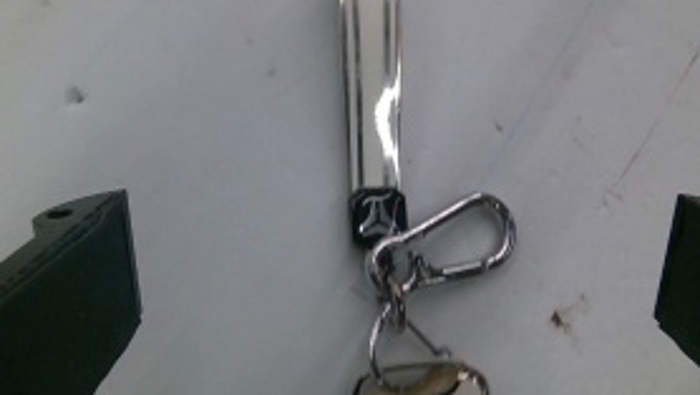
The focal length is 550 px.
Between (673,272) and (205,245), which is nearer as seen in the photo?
(673,272)

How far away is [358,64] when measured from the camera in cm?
16.1

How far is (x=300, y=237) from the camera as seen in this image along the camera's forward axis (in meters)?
0.157

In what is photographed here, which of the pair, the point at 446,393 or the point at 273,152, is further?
the point at 273,152

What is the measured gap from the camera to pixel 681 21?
0.575 ft

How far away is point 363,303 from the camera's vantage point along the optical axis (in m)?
0.155

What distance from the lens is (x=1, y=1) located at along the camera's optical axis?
16.4 cm

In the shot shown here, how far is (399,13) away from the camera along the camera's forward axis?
167 millimetres

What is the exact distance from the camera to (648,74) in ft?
0.562

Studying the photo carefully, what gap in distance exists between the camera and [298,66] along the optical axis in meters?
0.166

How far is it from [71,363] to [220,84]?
0.106 m

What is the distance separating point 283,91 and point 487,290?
0.084 meters

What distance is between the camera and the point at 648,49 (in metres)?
0.173

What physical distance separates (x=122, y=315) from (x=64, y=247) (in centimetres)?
2.1

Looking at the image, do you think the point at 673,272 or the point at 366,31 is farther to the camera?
the point at 366,31

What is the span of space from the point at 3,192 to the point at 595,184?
173 mm

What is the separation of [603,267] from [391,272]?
62 millimetres

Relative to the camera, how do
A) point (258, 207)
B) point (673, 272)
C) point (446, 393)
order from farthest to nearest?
point (258, 207), point (446, 393), point (673, 272)

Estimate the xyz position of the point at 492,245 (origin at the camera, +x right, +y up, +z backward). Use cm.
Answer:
(4.1, -1.4, -16.0)

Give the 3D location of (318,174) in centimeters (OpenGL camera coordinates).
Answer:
(-0.9, 0.7, -16.0)

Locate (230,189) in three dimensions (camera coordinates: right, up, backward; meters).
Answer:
(-0.035, 0.002, -0.158)

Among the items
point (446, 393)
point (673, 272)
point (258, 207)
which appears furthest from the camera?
point (258, 207)

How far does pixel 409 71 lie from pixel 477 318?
0.076m
